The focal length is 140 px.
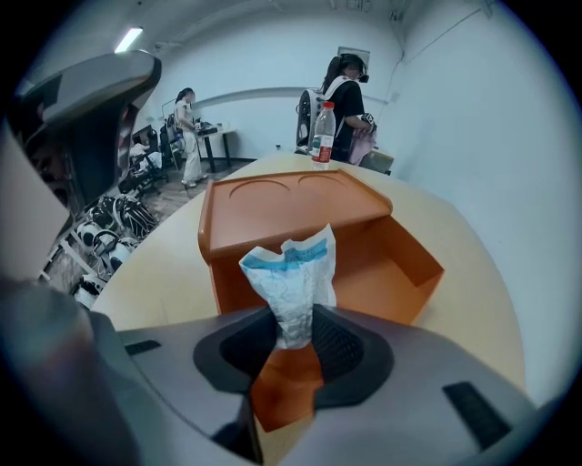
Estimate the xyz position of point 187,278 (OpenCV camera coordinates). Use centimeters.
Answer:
(-15.5, 6.2, 16.6)

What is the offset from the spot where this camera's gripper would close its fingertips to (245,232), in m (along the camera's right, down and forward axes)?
(-0.042, -0.056, 0.026)

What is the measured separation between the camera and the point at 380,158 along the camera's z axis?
151.7cm

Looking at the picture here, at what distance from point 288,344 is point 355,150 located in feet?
4.303

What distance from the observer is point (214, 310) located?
14.3cm

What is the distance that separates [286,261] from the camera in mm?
96

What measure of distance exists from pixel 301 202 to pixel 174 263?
0.725ft

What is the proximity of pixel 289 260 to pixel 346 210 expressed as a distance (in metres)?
0.113

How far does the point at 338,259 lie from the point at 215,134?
292.5 cm

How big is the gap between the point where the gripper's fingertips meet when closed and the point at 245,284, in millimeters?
82

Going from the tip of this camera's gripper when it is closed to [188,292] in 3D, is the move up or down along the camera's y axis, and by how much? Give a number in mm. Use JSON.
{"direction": "down", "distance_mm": 25}

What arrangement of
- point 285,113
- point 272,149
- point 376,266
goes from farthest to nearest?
point 272,149, point 285,113, point 376,266

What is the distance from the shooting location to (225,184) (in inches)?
7.79

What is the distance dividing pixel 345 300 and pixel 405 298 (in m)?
0.097

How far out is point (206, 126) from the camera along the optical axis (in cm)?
193.5

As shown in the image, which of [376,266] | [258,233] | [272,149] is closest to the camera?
[258,233]

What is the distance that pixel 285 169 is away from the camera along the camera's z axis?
0.462 meters

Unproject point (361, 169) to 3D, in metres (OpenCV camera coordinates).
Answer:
(0.301, -0.295, 0.547)

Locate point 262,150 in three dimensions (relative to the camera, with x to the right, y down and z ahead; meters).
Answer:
(-0.691, -1.836, 2.656)

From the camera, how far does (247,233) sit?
131 mm

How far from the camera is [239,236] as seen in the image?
128 mm

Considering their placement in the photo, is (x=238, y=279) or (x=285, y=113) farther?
(x=285, y=113)

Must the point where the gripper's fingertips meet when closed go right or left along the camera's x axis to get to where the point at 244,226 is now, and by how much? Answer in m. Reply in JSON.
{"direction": "left", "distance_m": 0.045}

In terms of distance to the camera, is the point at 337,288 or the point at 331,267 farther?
the point at 337,288

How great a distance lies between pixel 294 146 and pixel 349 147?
1.947 metres

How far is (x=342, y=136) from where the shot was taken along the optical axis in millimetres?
846

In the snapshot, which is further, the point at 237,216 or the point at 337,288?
the point at 337,288
